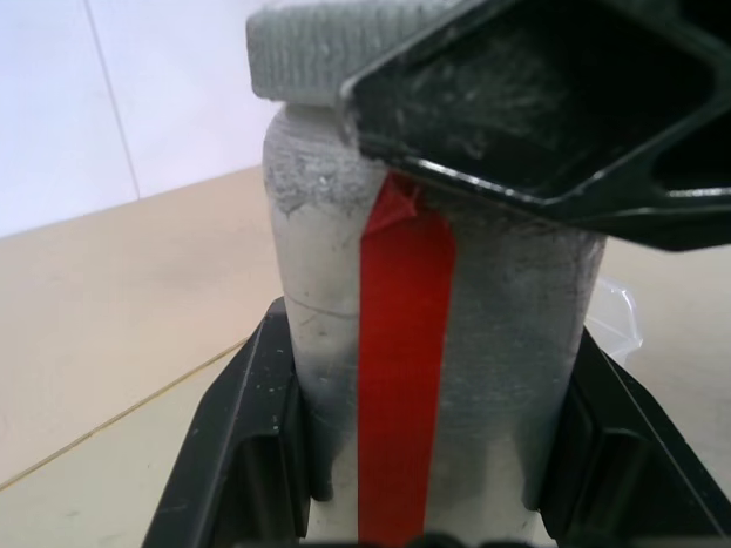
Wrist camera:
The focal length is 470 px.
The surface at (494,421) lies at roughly 5.9 centimeters from the camera.
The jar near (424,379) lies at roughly 5.6 centimeters from the camera.
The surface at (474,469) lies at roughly 6.3 centimeters from the camera.
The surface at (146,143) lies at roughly 61.1 centimeters from the camera.
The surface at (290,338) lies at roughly 7.2 centimeters from the camera.
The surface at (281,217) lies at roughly 5.8 centimeters from the camera.
